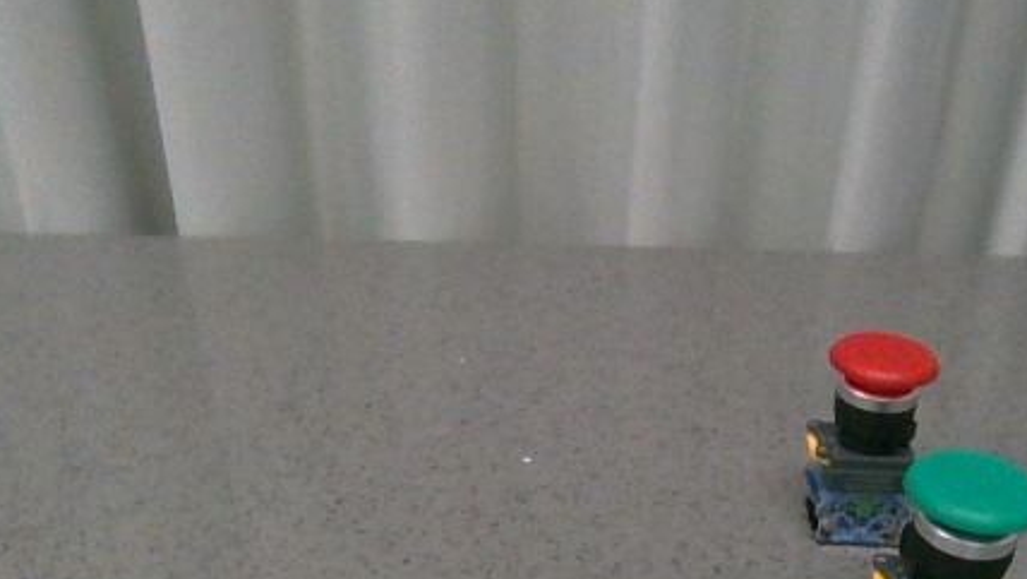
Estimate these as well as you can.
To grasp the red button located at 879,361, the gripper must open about 4 centimeters.
